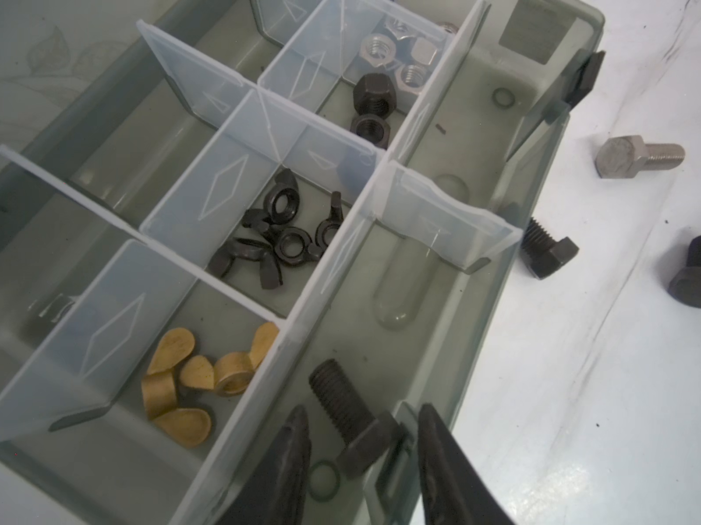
From the wrist cam's point of view, where is the black bolt at (548, 254) relative to the gripper's aim, horizontally and vertically in cm? No need to be exact. Answer: Right: 10 centimetres, up: 2 centimetres.
Is the grey organizer box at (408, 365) positioned to the left or right of the gripper in this frame? Answer: Right.
Teleop check — nudging the hand 4 centimetres forward, would it still be short of the black bolt at (548, 254)? Answer: Yes.
Along the tool's pointing axis, how far past the tip is the grey organizer box in cm? No need to be exact. Answer: 5 centimetres.
